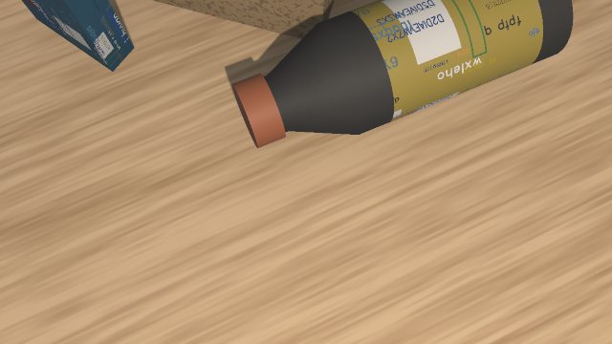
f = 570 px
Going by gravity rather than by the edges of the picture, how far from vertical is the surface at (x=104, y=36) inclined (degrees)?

0 degrees

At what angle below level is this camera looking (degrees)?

73 degrees

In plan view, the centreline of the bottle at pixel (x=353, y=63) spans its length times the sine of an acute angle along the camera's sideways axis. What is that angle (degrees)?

63 degrees

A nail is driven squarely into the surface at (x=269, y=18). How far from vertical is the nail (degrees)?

90 degrees

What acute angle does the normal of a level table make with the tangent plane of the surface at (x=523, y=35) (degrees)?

42 degrees

